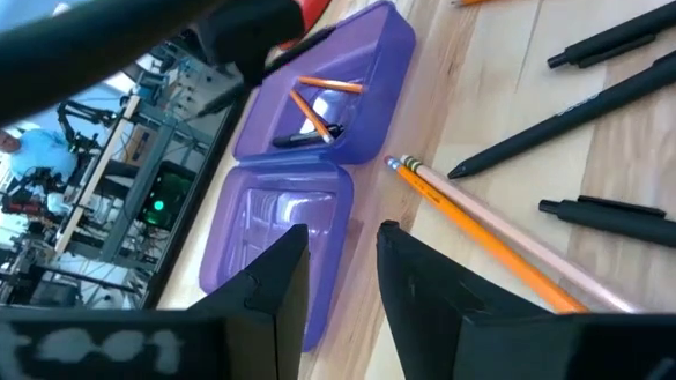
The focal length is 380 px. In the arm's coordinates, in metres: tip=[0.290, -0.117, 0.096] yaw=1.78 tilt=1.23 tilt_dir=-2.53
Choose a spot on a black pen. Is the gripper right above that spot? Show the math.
Black pen: pixel (638, 222)
Going straight down, the gripper lands at: (520, 326)
Gap right in the picture ≈ 0.059 m
Gap up in the picture ≈ 0.022 m
Picture right, in the arm's axes = (cos(yaw), sin(yaw)) = (cos(1.78), sin(1.78)) = (-0.208, 0.978)
Picture up, in the arm's axes = (-sin(yaw), cos(yaw)) = (-0.978, -0.208)
Move = gap right · picture right + gap up · picture up = 0.059 · (-0.208, 0.978) + 0.022 · (-0.978, -0.208) = (-0.034, 0.053) m
Target = tip + move = (0.290, -0.117) + (-0.034, 0.053) = (0.256, -0.064) m
Distance to move = √((-0.034)² + 0.053²) = 0.063 m
Lined up (within 0.02 m)? 0.063 ≥ 0.02, so no
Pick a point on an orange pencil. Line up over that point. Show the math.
Orange pencil: pixel (564, 298)
Going straight down, the gripper lands at: (520, 326)
Gap right in the picture ≈ 0.023 m
Gap up in the picture ≈ 0.004 m
Picture right, in the arm's axes = (cos(yaw), sin(yaw)) = (cos(1.78), sin(1.78)) = (-0.208, 0.978)
Picture up, in the arm's axes = (-sin(yaw), cos(yaw)) = (-0.978, -0.208)
Move = gap right · picture right + gap up · picture up = 0.023 · (-0.208, 0.978) + 0.004 · (-0.978, -0.208) = (-0.009, 0.022) m
Target = tip + move = (0.290, -0.117) + (-0.009, 0.022) = (0.281, -0.095) m
Distance to move = √((-0.009)² + 0.022²) = 0.024 m
Lined up before moving (within 0.02 m)? 0.024 ≥ 0.02, so no
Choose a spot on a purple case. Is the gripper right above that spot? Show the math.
Purple case: pixel (287, 188)
Going straight down, the gripper lands at: (520, 326)
Gap right in the picture ≈ -0.157 m
Gap up in the picture ≈ 0.164 m
Picture right, in the arm's axes = (cos(yaw), sin(yaw)) = (cos(1.78), sin(1.78)) = (-0.208, 0.978)
Picture up, in the arm's axes = (-sin(yaw), cos(yaw)) = (-0.978, -0.208)
Move = gap right · picture right + gap up · picture up = -0.157 · (-0.208, 0.978) + 0.164 · (-0.978, -0.208) = (-0.128, -0.188) m
Target = tip + move = (0.290, -0.117) + (-0.128, -0.188) = (0.162, -0.305) m
Distance to move = √((-0.128)² + (-0.188)²) = 0.227 m
Lined up (within 0.02 m)? 0.227 ≥ 0.02, so no
